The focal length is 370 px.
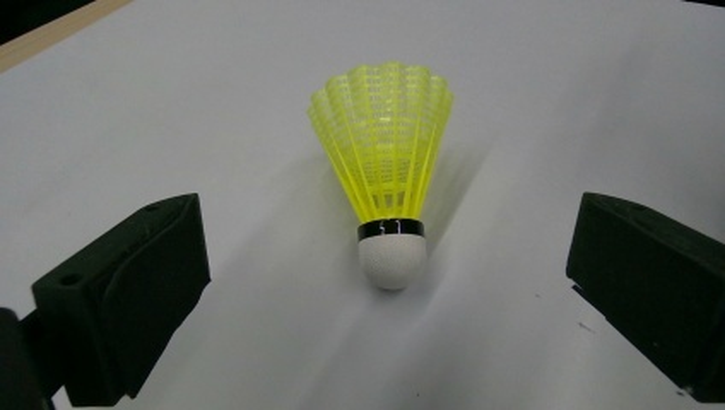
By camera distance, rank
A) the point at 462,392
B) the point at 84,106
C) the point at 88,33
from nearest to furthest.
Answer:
the point at 462,392, the point at 84,106, the point at 88,33

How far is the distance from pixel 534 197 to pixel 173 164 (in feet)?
0.608

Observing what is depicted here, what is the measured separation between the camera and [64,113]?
0.226 m

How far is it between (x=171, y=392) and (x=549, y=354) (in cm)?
13.7

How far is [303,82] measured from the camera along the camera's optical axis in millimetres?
236

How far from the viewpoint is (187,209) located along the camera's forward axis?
8.2cm

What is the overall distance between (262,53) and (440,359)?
225 millimetres

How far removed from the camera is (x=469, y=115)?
213 mm

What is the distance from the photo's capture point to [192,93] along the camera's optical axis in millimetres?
233

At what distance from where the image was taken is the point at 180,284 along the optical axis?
0.079m

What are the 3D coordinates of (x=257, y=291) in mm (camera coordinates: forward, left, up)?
(153, 44, -36)

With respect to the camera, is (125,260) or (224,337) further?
(224,337)

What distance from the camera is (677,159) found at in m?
0.187

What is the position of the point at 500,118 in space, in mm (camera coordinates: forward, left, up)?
(210, -78, 49)

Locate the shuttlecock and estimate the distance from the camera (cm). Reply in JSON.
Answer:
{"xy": [389, 193], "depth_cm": 14.3}

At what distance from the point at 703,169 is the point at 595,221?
172 millimetres

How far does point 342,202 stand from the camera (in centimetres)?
17.9

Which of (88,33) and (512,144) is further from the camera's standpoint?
(88,33)
